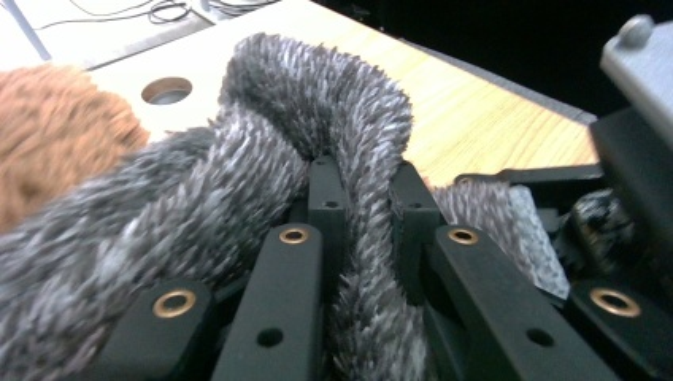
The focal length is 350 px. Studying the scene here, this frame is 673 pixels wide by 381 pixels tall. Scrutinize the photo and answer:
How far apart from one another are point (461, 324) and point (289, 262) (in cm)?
3.7

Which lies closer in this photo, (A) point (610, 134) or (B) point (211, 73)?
(A) point (610, 134)

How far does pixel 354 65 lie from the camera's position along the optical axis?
11.1 centimetres

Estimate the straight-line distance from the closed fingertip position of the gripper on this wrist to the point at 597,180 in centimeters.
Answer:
8.5

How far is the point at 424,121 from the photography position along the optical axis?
32.4 cm

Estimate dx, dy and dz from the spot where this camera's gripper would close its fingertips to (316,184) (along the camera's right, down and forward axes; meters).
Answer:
(-0.010, 0.003, -0.015)

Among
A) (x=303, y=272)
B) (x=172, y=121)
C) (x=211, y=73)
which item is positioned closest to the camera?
(x=303, y=272)

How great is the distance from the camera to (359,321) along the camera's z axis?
0.078 metres

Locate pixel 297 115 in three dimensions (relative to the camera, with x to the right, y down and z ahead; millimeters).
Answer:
(-13, -26, 117)

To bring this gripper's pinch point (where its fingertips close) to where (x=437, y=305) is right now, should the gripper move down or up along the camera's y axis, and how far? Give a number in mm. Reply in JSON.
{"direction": "down", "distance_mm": 29}

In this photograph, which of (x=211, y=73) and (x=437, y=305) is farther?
(x=211, y=73)

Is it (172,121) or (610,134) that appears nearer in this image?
(610,134)

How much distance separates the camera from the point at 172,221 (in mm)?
79

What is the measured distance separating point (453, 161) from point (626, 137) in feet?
0.719

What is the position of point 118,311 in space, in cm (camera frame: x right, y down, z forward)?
(-4.6, 2.5, 7.2)

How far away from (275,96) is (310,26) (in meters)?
0.370

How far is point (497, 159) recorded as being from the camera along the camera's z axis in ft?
0.963

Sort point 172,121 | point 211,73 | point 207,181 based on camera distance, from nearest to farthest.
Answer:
point 207,181 < point 172,121 < point 211,73

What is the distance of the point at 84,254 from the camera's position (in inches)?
2.89

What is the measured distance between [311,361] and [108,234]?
58 millimetres

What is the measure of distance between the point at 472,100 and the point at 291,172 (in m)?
0.301

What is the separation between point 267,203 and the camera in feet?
0.305

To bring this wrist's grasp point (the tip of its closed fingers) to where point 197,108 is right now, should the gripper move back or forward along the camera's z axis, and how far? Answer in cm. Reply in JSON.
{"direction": "forward", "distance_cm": 22.1}

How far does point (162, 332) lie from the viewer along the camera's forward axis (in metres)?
0.053

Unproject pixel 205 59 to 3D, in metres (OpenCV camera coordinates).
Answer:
(-0.147, -0.147, 0.384)

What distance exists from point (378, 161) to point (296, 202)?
0.027 meters

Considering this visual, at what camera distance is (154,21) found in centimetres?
181.6
